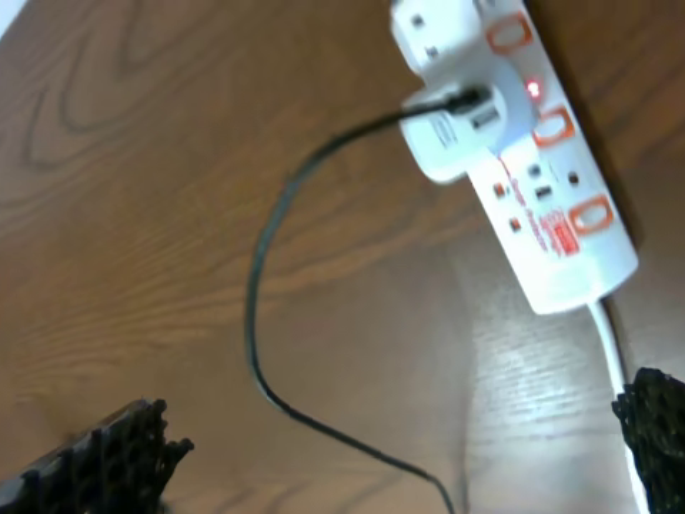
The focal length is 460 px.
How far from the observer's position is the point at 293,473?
47.4 centimetres

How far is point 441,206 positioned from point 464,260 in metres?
0.041

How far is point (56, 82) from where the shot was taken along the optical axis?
45.8 centimetres

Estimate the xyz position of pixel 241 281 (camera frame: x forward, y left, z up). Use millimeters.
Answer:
(423, 89, -22)

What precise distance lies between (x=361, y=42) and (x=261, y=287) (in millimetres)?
218

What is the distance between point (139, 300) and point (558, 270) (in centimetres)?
41.8

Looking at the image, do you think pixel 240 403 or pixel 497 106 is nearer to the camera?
pixel 497 106

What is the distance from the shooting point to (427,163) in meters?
0.250

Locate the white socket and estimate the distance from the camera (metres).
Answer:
[552, 214], 0.256 metres

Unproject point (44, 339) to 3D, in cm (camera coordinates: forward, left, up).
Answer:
(62.2, 38.2, -10.6)

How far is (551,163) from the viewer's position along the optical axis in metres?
0.249

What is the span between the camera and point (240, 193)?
39.3 cm

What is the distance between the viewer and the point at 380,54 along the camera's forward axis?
300 millimetres

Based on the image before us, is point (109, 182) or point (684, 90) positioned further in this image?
point (109, 182)

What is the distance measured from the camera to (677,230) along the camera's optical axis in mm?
249

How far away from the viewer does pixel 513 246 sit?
0.274m

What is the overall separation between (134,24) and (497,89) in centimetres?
31.8

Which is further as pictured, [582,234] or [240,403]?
[240,403]

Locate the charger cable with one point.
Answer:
(251, 307)
